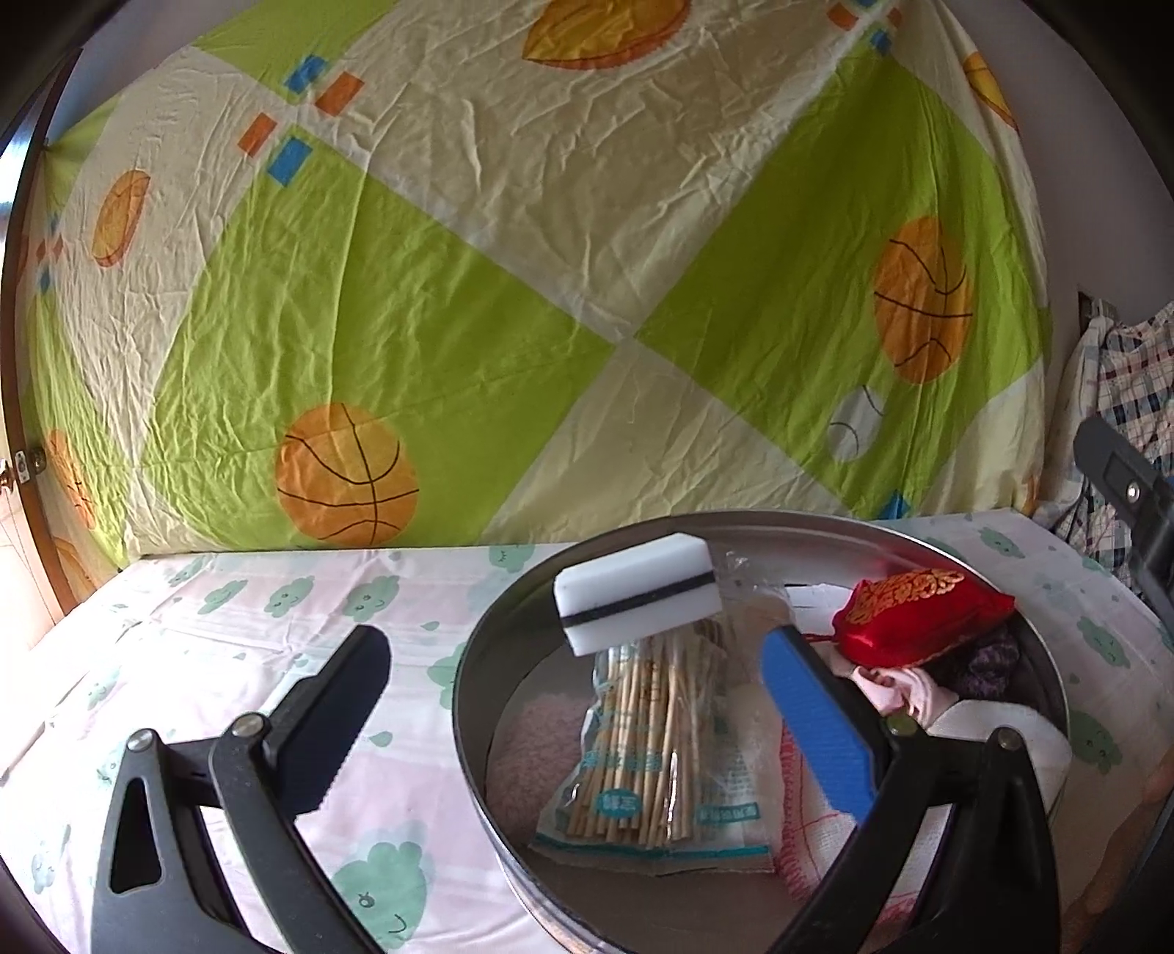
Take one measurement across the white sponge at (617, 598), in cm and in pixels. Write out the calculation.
True size ≈ 5.8 cm
Edge pixels: (559, 617), (714, 568)
Apparent size = √((714 - 559)² + (617 - 568)²) = 163 px
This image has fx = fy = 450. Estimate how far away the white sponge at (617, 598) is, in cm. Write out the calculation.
Distance = focal length × true size / apparent size = 450 × 5.8 / 163 = 16.0 cm
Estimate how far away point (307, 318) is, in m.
0.296
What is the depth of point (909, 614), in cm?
14.0
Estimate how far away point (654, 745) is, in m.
0.134
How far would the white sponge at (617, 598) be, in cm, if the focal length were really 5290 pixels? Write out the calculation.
Distance = focal length × true size / apparent size = 5290 × 5.8 / 163 = 188.2 cm
